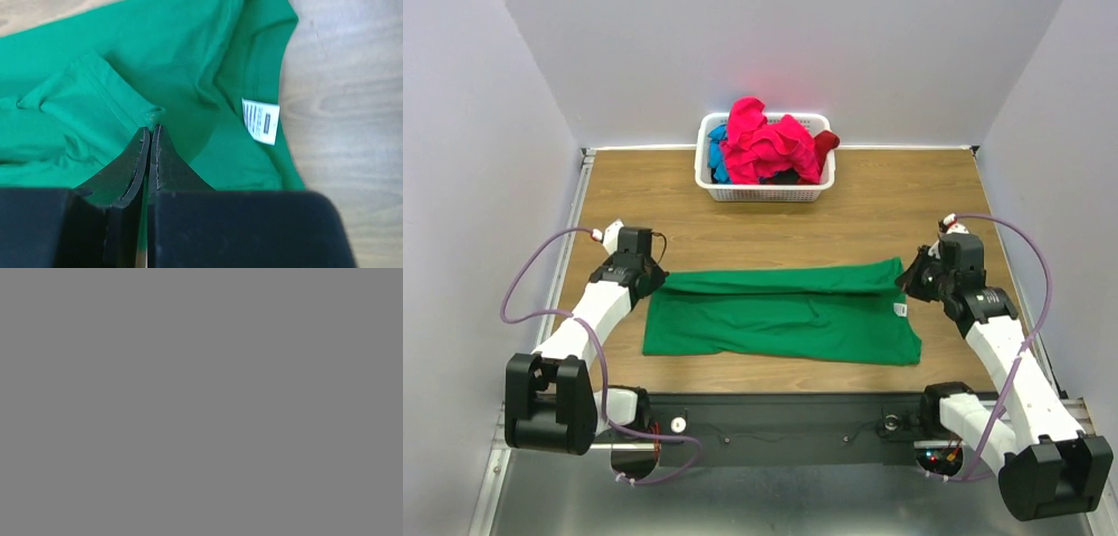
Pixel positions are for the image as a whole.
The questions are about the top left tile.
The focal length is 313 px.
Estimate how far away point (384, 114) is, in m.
0.23
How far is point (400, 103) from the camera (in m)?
0.22
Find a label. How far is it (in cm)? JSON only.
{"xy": [260, 120], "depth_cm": 24.6}
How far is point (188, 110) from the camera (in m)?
0.27
